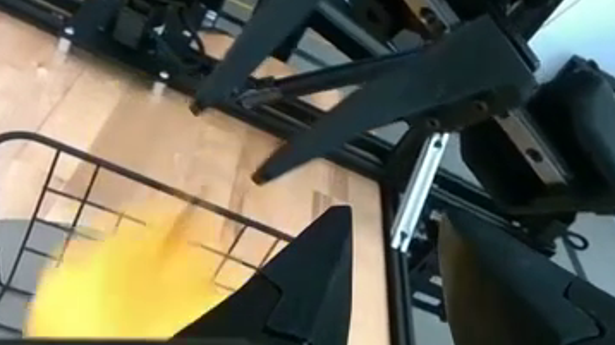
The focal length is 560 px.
Input: Determine whether the surface at (516, 301) is positioned farther from the camera than the surface at (150, 205).
Output: no
Input: What's the camera depth reading for the surface at (234, 167)?
Output: 654 mm
Input: Say the depth of the surface at (507, 40).
Output: 165 mm
